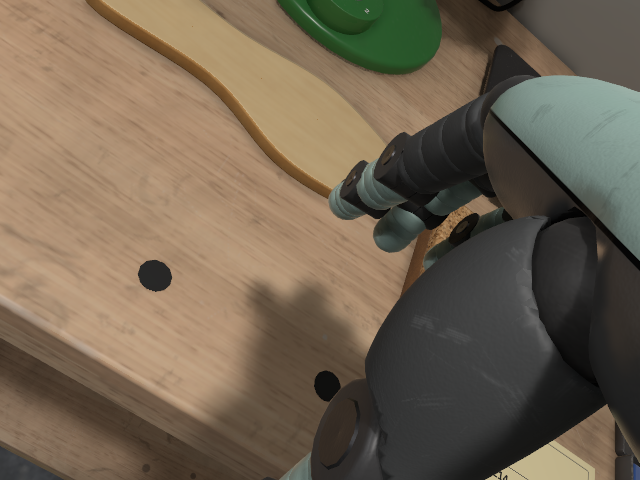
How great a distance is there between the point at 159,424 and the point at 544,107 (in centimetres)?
29.1

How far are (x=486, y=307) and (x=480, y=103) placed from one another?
0.068 meters

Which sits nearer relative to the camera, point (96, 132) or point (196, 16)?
point (96, 132)

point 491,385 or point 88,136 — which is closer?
point 491,385

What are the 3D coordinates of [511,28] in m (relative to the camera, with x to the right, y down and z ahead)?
(0.229, -0.253, 0.698)

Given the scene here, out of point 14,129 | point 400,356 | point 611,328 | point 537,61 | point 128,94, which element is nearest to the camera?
point 611,328

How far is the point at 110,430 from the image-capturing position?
0.868 metres

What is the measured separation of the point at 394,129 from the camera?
49.1 cm

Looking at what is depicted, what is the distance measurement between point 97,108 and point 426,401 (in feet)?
1.041

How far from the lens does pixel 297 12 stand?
1.543 ft

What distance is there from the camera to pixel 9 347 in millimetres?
843

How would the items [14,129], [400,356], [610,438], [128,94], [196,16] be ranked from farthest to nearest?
1. [610,438]
2. [196,16]
3. [128,94]
4. [14,129]
5. [400,356]

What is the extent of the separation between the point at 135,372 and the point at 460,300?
0.812 feet

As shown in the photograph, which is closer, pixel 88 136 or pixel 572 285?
pixel 572 285

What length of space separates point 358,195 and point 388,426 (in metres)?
0.105

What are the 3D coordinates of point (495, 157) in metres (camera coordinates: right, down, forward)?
(0.031, -0.015, 0.103)

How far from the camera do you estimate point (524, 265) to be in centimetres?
7.5

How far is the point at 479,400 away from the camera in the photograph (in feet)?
0.254

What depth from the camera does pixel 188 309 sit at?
321mm

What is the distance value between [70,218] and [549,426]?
284mm

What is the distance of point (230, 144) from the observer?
38.8cm

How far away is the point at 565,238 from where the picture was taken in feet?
0.245

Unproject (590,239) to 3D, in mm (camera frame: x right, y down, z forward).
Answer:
(34, 0, 73)
